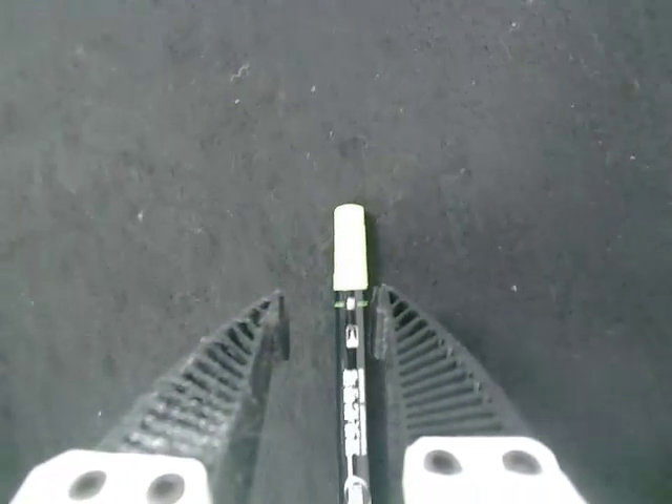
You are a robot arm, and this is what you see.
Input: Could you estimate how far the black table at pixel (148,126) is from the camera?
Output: 16.5 cm
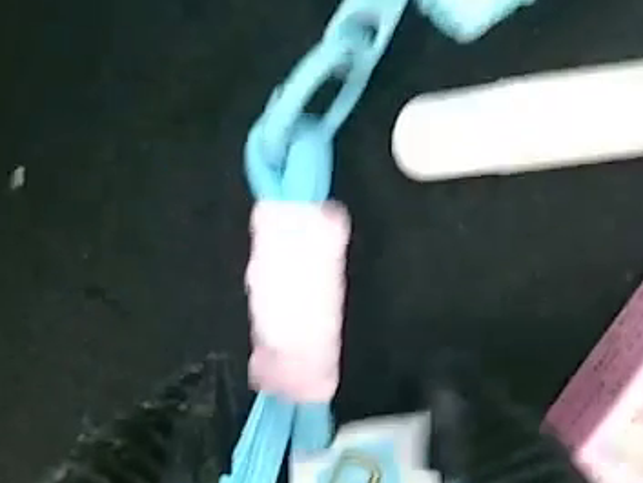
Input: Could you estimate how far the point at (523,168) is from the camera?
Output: 13.6 cm
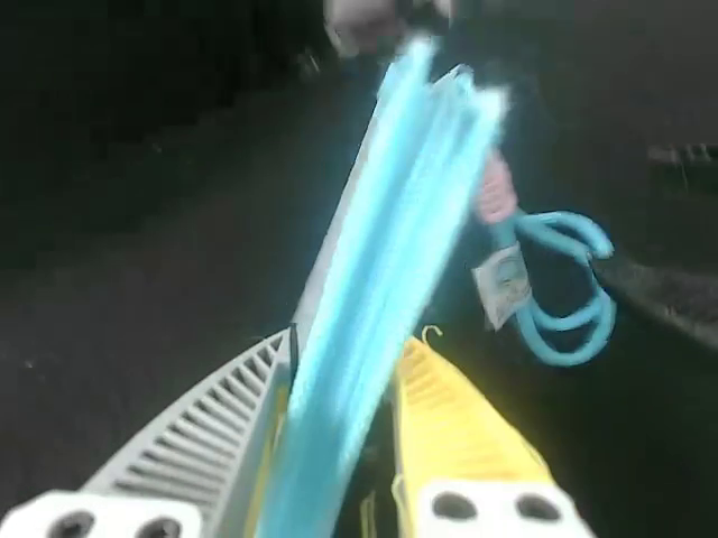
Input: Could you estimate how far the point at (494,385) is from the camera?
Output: 28.5 cm
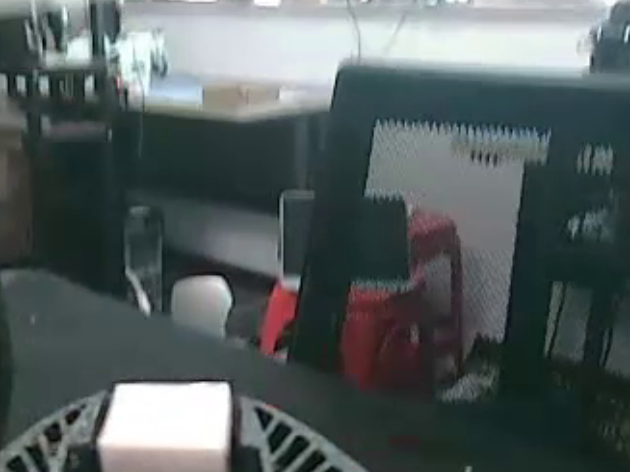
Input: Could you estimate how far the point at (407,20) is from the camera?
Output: 249.4 cm
